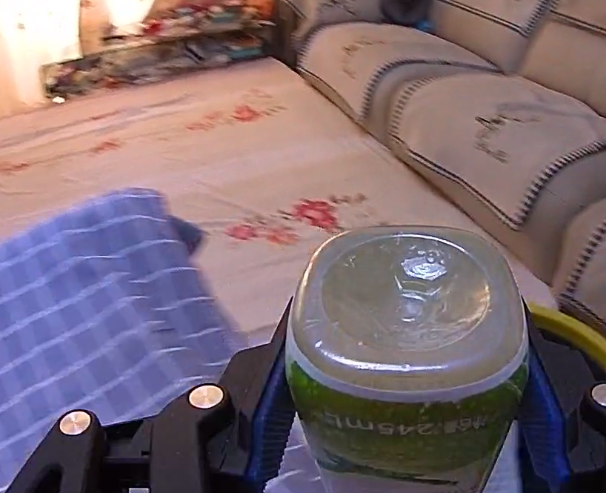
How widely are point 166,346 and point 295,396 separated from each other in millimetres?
219

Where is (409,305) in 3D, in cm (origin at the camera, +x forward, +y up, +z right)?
(9.3, -1.2, 2.2)

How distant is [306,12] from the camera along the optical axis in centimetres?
190.6

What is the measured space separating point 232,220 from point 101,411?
101.6 centimetres

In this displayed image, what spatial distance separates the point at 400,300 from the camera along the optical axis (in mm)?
95

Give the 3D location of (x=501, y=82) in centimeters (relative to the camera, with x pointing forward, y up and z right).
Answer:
(126.3, 51.2, 60.9)

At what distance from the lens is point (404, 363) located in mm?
82

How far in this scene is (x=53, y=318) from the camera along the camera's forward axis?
0.30 m

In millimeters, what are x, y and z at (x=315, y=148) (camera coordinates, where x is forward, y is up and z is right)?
(1550, 335, 38)

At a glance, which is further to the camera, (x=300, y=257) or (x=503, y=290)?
(x=300, y=257)

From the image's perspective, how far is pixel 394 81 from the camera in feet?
4.65

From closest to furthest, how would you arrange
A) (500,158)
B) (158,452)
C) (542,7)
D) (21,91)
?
(158,452)
(500,158)
(542,7)
(21,91)

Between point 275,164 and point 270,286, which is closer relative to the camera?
point 270,286

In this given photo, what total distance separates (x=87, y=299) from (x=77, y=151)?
5.043 feet

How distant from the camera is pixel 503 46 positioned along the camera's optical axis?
60.85 inches

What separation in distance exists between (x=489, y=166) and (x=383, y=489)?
42.73 inches

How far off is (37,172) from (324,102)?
1.21m

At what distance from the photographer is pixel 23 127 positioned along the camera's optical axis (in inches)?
72.50

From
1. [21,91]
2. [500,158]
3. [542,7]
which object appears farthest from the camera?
[21,91]

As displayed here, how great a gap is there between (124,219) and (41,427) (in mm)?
189

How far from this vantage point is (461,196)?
119.0 centimetres

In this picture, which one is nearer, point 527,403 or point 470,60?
point 527,403

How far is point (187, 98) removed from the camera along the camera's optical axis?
6.382ft
